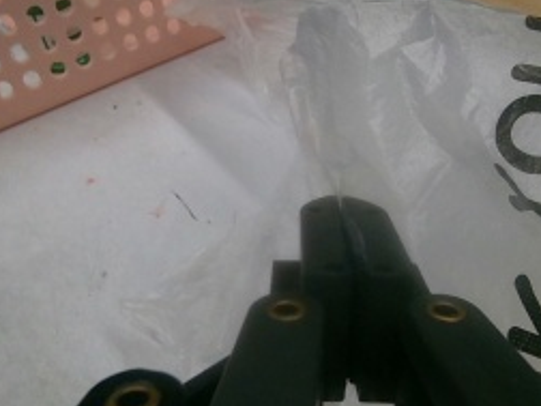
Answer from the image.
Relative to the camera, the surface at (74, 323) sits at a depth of 18.1 centimetres.
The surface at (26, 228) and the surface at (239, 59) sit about 15.9 centimetres from each other.
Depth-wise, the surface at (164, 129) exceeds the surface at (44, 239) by 5.0 centimetres.
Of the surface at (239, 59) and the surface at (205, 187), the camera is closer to the surface at (205, 187).
